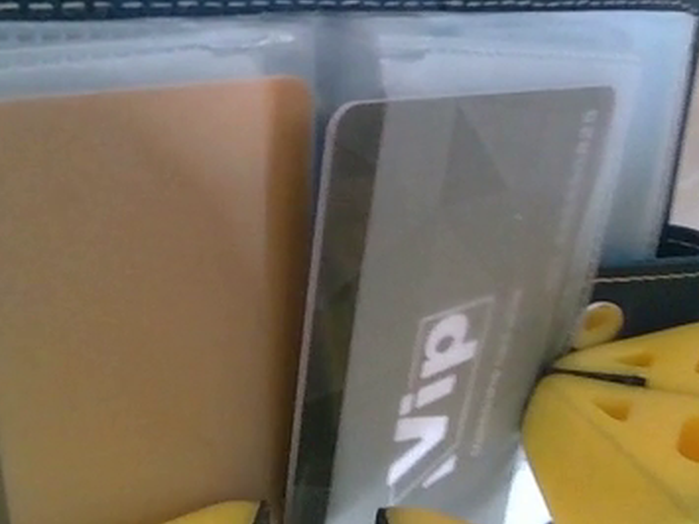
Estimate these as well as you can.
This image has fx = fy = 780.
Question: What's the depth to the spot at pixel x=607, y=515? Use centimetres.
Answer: Roughly 11.0 cm.

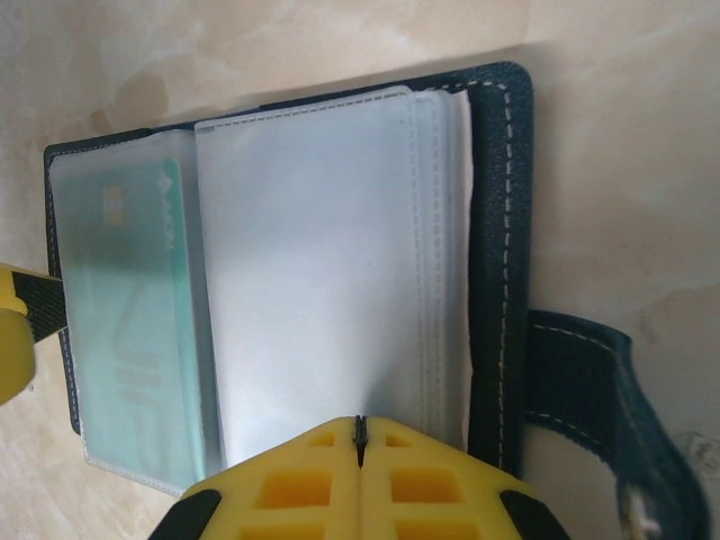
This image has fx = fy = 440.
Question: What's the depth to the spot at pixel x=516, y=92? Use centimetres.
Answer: Roughly 7.4 cm.

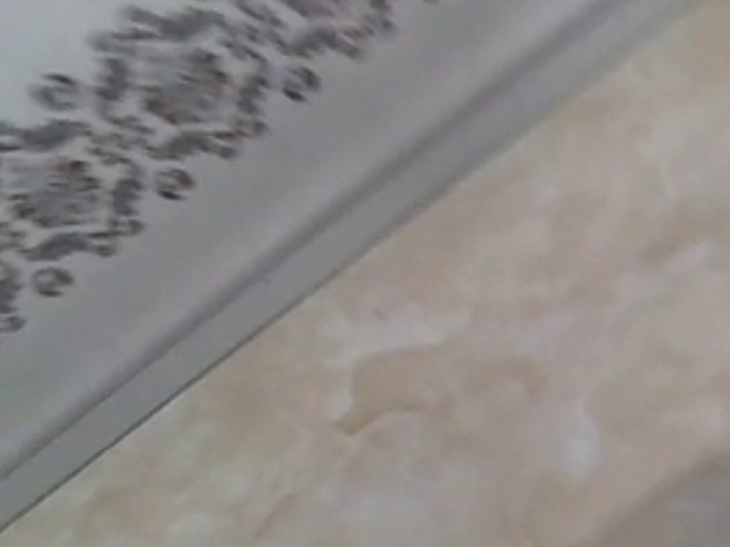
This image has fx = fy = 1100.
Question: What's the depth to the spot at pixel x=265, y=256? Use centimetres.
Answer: Roughly 44.3 cm.

